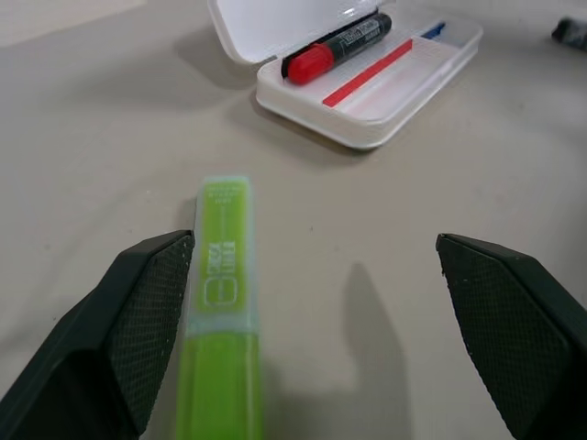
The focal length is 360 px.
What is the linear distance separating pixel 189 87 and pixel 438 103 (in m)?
0.156

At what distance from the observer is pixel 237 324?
0.359 feet

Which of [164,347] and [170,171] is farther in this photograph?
[170,171]

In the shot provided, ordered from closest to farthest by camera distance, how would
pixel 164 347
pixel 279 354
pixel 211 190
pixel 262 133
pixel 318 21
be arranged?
pixel 164 347 < pixel 279 354 < pixel 211 190 < pixel 262 133 < pixel 318 21

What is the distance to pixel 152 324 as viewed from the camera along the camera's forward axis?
72 mm

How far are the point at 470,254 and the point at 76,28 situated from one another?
0.338 meters

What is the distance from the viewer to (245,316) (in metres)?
0.111

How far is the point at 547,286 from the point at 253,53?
7.77 inches

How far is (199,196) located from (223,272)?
39mm

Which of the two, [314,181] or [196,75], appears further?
[196,75]

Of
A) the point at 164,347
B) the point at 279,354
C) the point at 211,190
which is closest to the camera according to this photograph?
the point at 164,347

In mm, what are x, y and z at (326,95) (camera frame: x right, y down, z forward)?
(20, -75, 217)

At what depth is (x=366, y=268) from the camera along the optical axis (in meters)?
0.139

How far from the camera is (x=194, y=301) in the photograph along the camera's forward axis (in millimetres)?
115

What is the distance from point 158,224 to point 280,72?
0.395ft

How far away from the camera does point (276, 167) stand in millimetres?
181

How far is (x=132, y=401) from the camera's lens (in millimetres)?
63

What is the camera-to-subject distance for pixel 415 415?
4.14 inches

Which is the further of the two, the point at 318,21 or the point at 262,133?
the point at 318,21

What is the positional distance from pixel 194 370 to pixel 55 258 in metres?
0.080

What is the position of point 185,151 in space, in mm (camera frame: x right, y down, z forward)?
(-56, -36, 187)

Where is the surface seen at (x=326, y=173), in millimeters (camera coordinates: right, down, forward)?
(17, -24, 179)

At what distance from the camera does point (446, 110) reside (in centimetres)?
21.9
